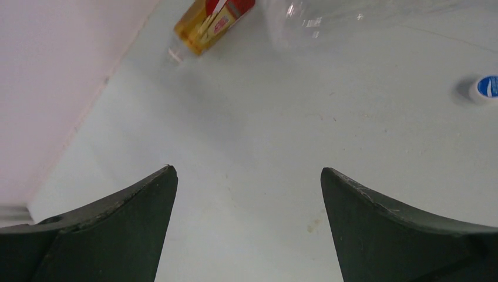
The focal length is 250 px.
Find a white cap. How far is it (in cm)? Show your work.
Pixel: (483, 92)
Edge pixels: (483, 77), (483, 102)
Size in the image = 102 - 77 = 25 px
Actual size ≈ 2.7 cm
Depth = focal length · actual size / size in the image = 250 · 2.7 / 25 = 27.0 cm
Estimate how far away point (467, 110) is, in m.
0.28
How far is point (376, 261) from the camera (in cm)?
8.1
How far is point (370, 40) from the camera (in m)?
0.34
